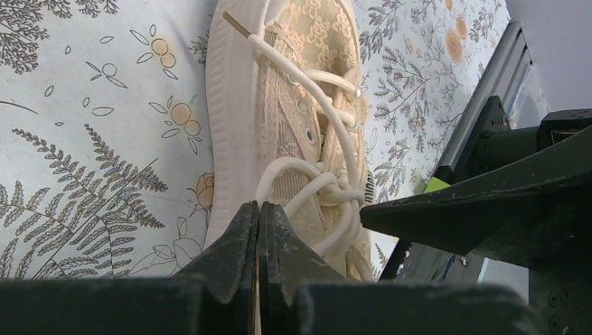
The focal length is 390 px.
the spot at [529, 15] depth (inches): 25
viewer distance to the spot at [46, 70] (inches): 6
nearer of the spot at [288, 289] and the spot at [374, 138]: spot at [288, 289]
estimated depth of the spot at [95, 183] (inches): 7
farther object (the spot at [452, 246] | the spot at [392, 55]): spot at [392, 55]
